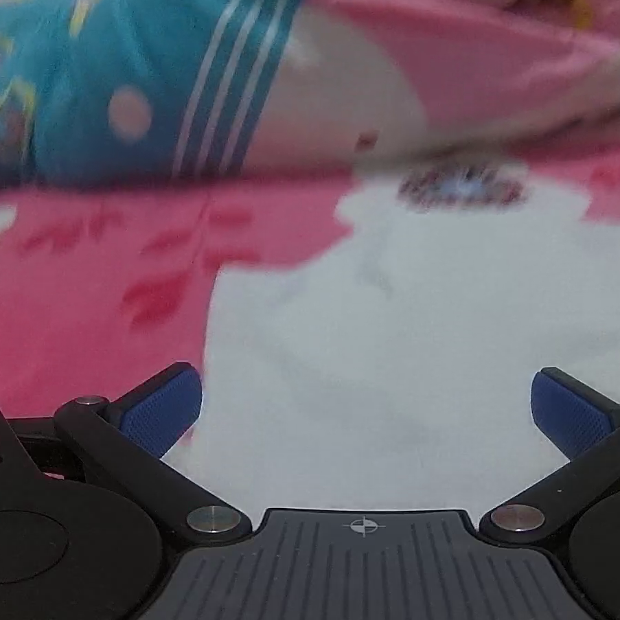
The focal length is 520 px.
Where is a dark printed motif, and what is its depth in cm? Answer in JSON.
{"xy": [445, 183], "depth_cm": 51.8}
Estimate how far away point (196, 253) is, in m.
0.405
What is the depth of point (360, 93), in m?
0.495
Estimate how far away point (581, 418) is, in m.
0.107
